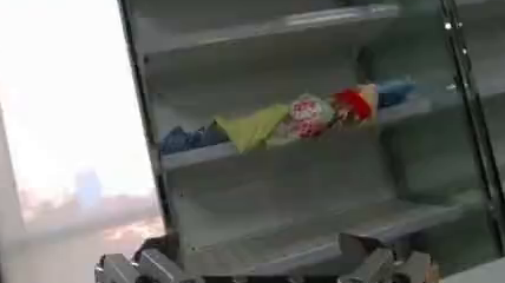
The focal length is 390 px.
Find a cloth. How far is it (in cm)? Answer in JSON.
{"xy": [248, 130], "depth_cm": 111.3}
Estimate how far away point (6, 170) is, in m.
1.530
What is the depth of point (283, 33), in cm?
121.2
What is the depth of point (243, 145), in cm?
109.7
